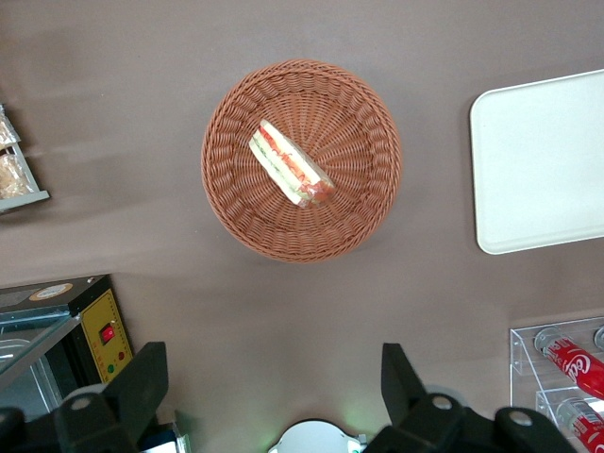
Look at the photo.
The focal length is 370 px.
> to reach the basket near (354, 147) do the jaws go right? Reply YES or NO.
YES
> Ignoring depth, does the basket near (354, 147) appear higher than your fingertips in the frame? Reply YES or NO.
YES.
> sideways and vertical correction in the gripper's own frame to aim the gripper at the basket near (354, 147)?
Go 9.1 centimetres right and 11.3 centimetres up.
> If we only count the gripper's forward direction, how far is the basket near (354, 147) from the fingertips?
That'd be 42.5 centimetres.
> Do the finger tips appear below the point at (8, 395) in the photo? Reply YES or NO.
NO.
